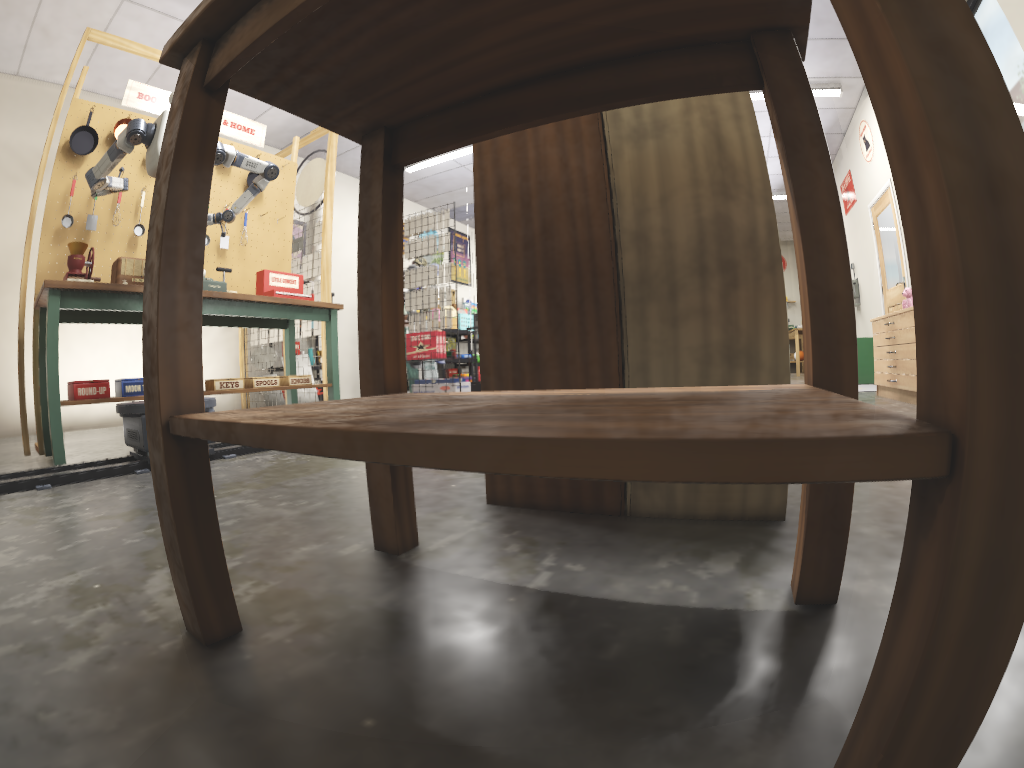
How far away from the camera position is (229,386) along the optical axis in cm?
224.6

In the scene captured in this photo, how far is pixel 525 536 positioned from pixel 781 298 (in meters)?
0.657

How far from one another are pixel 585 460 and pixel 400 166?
72.6 centimetres

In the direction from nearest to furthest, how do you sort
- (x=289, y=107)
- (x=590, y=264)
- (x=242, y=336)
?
1. (x=289, y=107)
2. (x=590, y=264)
3. (x=242, y=336)

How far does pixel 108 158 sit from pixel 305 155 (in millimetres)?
4041

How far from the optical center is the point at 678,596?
0.548m

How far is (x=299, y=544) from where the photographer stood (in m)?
0.780

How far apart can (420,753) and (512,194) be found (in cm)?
101.5

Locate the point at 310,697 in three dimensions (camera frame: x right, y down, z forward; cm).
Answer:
(-19.9, 30.9, 35.2)

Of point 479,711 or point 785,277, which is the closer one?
point 479,711

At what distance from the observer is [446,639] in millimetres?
482

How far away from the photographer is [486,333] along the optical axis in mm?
1033

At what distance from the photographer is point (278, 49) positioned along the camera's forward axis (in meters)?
0.455

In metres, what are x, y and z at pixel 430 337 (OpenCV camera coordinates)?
(-0.742, -0.423, 4.149)

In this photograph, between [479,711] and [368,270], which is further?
[368,270]

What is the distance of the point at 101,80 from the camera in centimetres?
228.9

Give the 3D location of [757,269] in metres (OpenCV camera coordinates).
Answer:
(0.462, -0.215, 0.767)

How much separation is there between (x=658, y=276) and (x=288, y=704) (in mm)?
891

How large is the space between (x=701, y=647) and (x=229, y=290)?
3.221 m

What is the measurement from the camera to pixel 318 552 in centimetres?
74.7

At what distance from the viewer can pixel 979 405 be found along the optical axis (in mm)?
113

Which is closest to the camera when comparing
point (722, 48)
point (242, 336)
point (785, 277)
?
point (722, 48)

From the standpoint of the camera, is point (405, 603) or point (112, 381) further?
point (112, 381)
